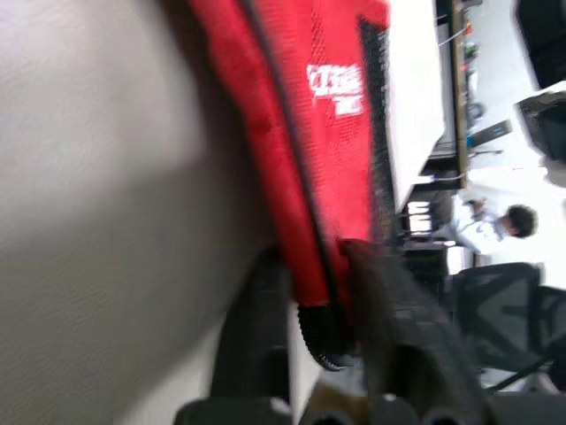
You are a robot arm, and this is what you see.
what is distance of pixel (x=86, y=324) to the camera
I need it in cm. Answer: The depth is 7.1 cm.
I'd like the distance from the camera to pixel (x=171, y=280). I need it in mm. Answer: Somewhere near 87 mm.
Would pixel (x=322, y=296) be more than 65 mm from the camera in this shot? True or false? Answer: true
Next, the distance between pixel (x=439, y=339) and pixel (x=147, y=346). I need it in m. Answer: About 0.064 m.
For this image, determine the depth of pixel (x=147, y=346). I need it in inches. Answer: Pixel (x=147, y=346) sits about 3.2 in away.
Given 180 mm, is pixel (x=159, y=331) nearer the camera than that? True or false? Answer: true
